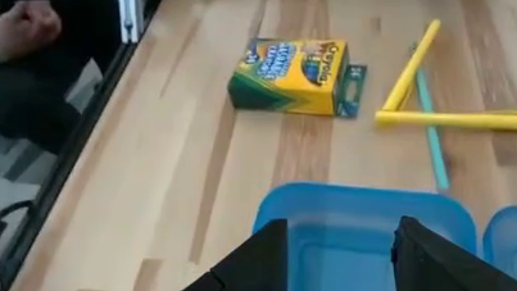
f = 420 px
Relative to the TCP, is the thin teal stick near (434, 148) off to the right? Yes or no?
Yes
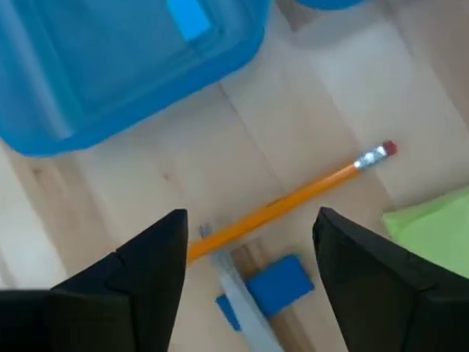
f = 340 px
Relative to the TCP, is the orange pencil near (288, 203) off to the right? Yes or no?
Yes
